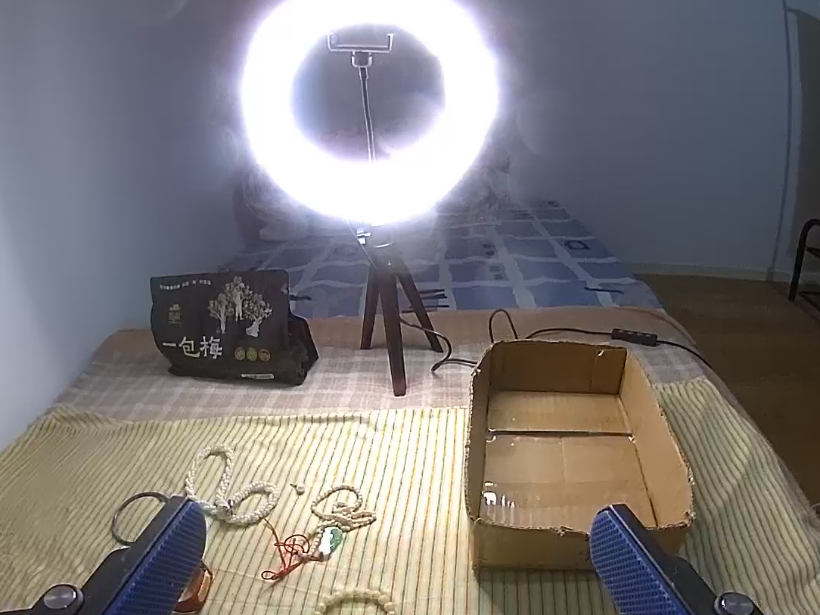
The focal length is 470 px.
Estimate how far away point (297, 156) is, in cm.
47.6
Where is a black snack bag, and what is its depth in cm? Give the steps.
Pixel: (220, 325)
Endpoints: (234, 271), (234, 379)
Size in the image = 379 − 271 = 108 px
Real size ≈ 14.3 cm
Distance from the camera = focal length × real size / size in the image = 470 × 14.3 / 108 = 62.2 cm
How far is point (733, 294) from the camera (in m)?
1.558
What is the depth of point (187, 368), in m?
0.622
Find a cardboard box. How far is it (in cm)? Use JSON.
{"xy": [569, 424], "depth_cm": 45.6}
